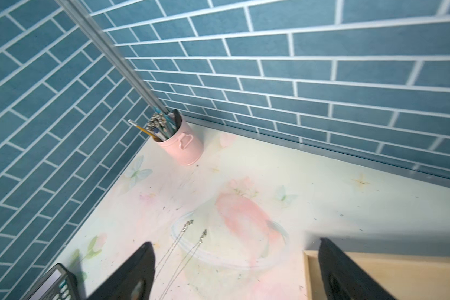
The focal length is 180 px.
Measured at the fingertips, my distance to the pink cup is 0.405 meters.
